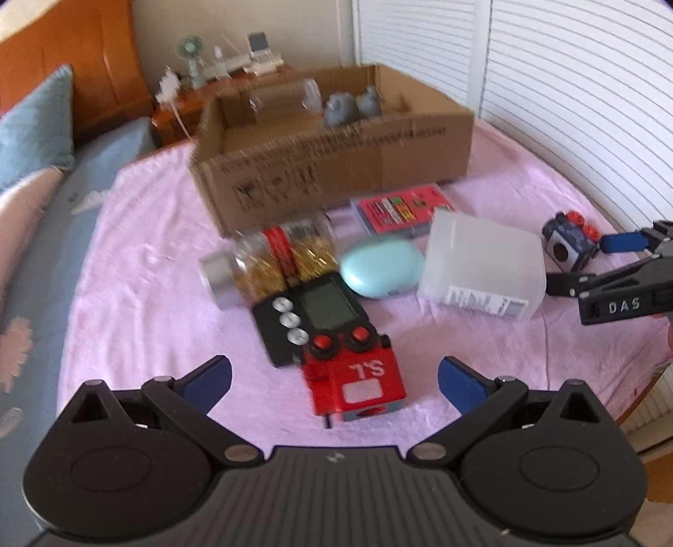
Looking at this photo, what's the depth of the white translucent container at (x=482, y=262)? (Unit: cm)

around 18.5 centimeters

How far back from the lens is the black timer at (x=313, y=312)? (Unit: cm)

around 21.0 centimeters

Is the gap between the camera and the red toy train at (x=354, y=385) smaller than 20 centimeters?

yes

What's the depth of the wooden nightstand at (x=188, y=97) in this frame? (Unit: cm)

around 83.0 centimeters

Estimate how far from the lens the grey toy at (x=349, y=109) is. (Unit: cm)

around 34.2 centimeters

How far away from the viewer does the pink card box at (x=401, y=207) sit? (Unit: cm)

around 27.0 centimeters

